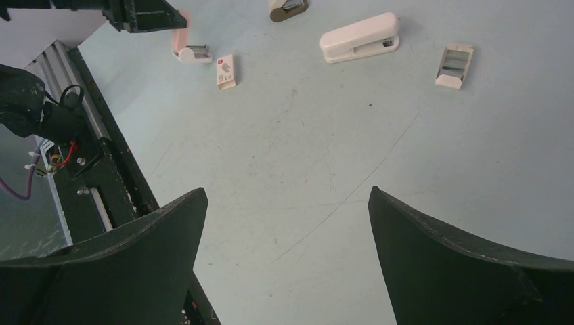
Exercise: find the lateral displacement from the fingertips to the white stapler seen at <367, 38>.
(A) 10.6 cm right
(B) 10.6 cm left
(A) 10.6 cm right
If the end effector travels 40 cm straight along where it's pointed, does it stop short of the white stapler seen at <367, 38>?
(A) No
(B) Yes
(A) No
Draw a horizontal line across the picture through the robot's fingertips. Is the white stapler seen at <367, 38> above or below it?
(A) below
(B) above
(B) above
